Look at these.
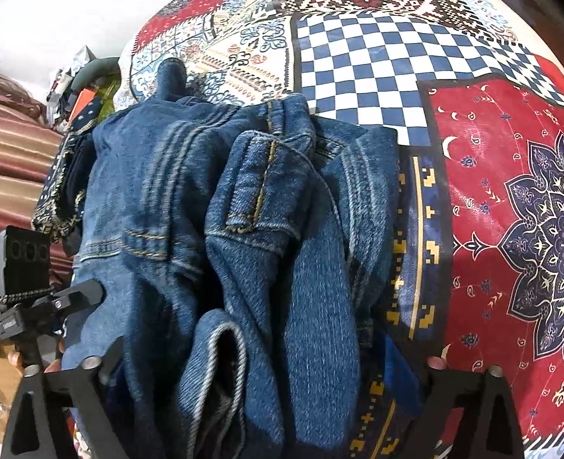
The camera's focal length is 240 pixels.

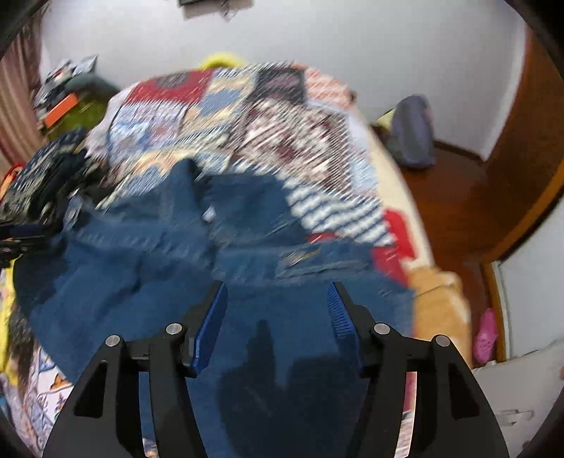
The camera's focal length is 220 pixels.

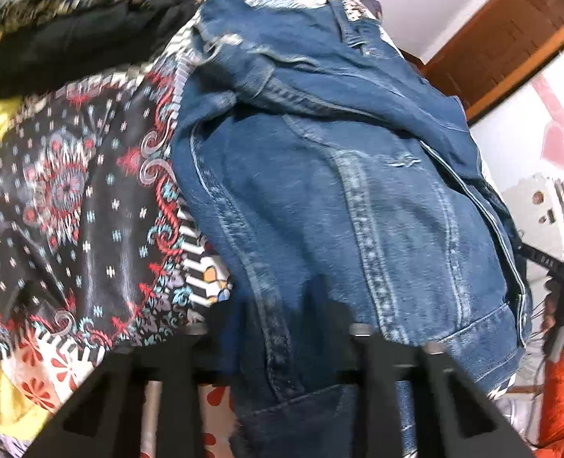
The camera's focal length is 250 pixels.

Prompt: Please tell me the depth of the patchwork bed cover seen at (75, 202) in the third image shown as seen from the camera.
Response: Close to 14.9 centimetres.

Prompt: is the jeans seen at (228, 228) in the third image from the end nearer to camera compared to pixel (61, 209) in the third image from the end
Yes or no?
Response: yes

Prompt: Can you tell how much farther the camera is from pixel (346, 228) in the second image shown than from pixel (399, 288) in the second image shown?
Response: I'd say 8.0 centimetres.

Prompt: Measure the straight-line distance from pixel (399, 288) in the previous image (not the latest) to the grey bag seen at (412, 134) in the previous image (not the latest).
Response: roughly 119.2 centimetres

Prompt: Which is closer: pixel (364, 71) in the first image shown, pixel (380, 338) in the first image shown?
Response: Pixel (380, 338) in the first image shown is nearer.

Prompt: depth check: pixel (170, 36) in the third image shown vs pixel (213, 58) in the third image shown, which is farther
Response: Pixel (170, 36) in the third image shown is farther.

